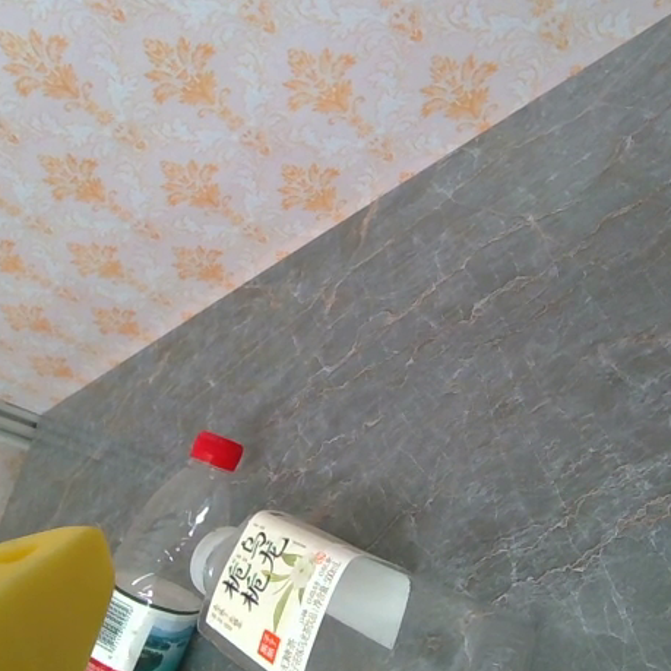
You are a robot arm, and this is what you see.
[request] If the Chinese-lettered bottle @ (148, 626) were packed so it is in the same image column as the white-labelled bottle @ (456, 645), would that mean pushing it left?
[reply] no
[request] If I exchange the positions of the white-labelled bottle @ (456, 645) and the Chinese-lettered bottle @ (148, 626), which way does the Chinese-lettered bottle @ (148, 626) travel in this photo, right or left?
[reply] right
